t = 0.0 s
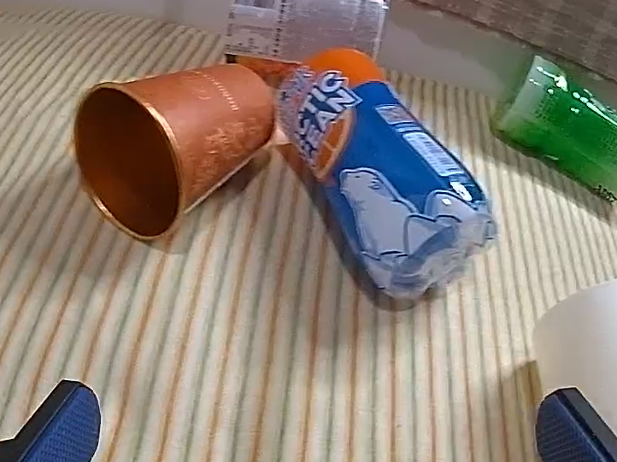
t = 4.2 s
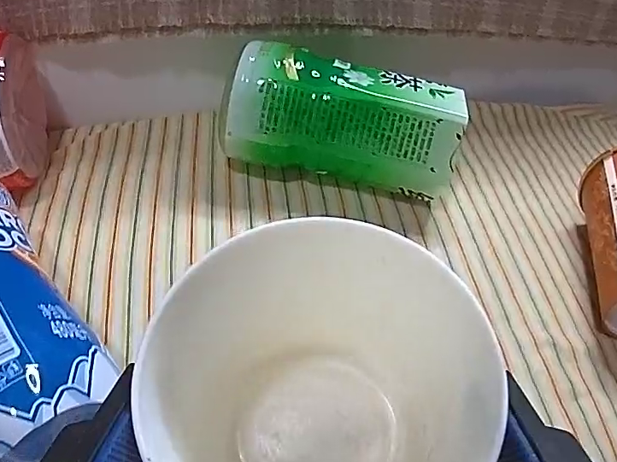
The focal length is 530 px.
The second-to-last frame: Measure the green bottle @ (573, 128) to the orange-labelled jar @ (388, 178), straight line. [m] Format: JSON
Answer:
{"value_m": 0.199}
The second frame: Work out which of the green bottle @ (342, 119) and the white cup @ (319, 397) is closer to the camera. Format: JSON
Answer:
{"value": "white cup"}
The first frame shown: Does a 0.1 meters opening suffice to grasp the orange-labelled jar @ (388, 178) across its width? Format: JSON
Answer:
{"value": true}
